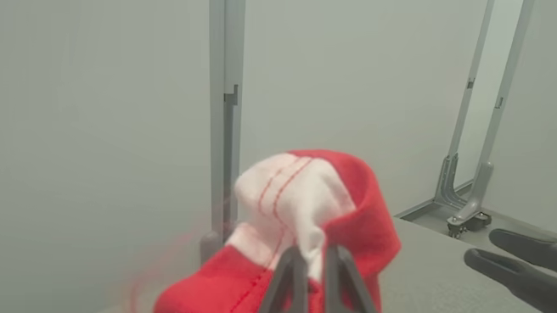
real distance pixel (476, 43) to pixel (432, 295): 0.993 m
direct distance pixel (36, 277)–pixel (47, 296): 0.033 m
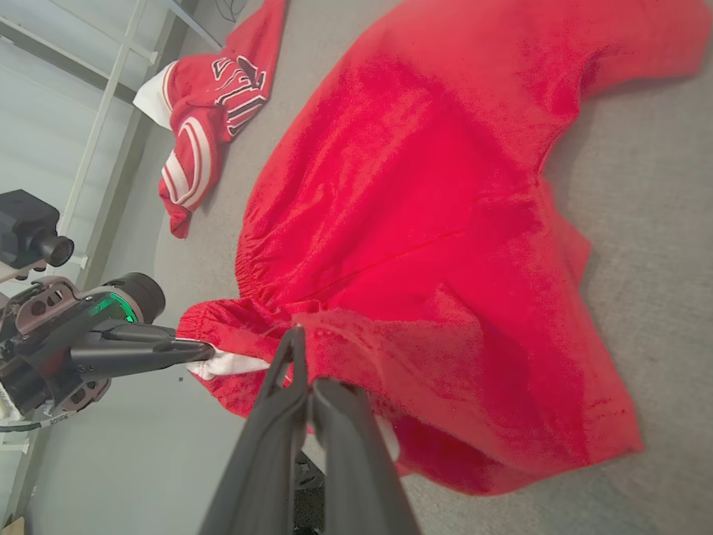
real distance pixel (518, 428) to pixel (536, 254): 0.063 m
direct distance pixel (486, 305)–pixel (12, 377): 0.233 m
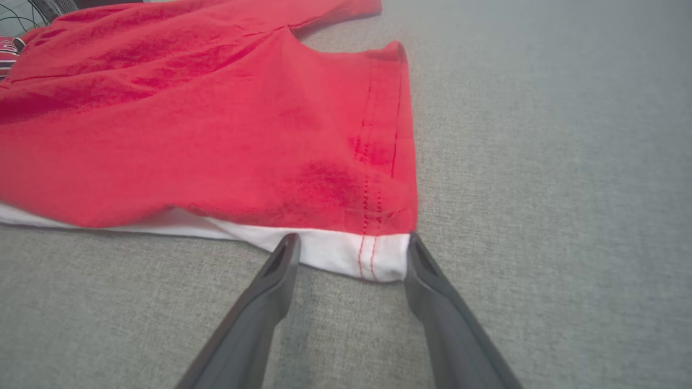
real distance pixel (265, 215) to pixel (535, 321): 0.102 m
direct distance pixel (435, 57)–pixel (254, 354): 0.191 m
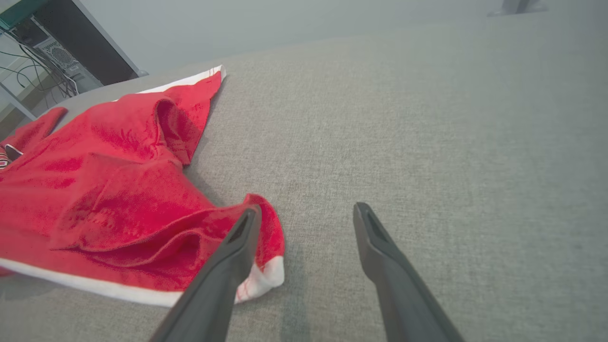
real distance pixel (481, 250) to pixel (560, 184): 0.060 m
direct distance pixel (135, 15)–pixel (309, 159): 0.687 m
